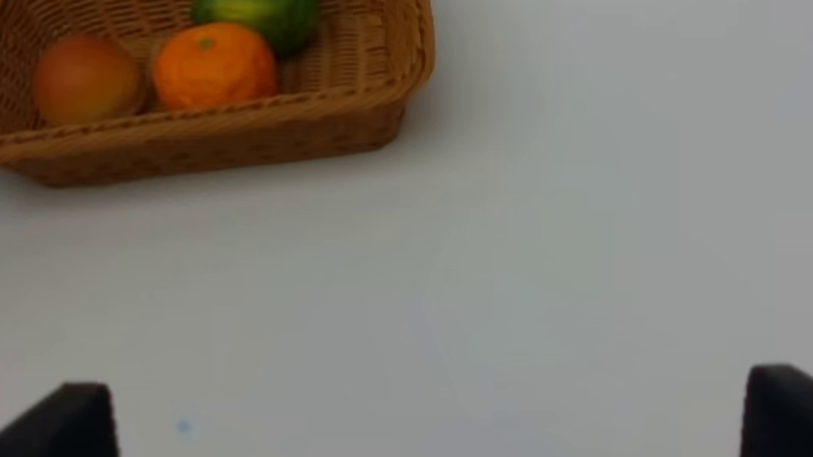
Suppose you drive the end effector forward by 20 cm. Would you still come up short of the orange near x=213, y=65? Yep.
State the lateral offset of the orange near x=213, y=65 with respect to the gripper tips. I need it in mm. Left: 112 mm.
